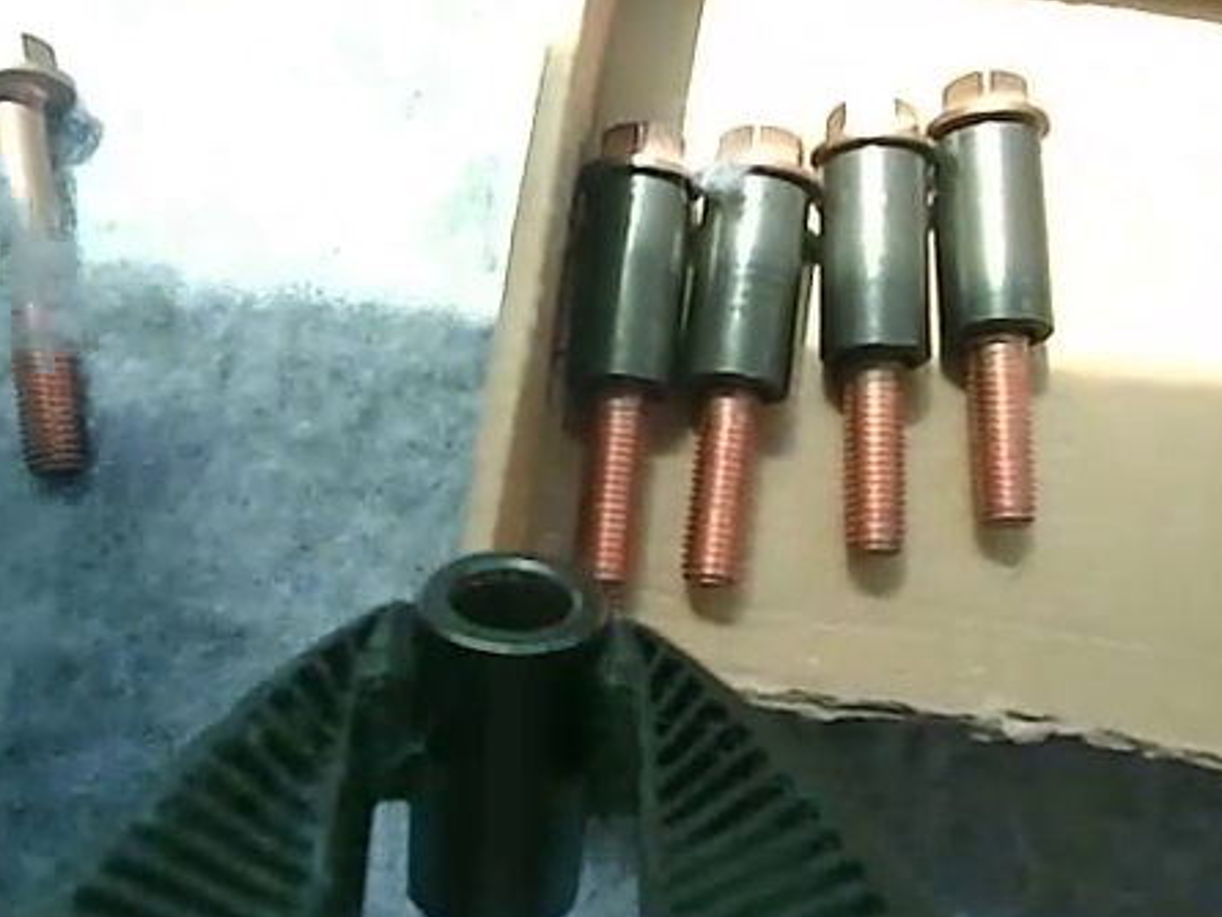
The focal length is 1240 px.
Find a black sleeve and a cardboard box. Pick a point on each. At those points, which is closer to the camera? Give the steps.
Black sleeve: pixel (501, 748), depth: about 11.2 cm
Cardboard box: pixel (567, 171), depth: about 18.0 cm
Comparison: 11.2 < 18.0
Closer to the camera: black sleeve
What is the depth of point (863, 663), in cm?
19.8
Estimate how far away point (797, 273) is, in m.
0.199
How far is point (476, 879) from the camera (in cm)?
11.6
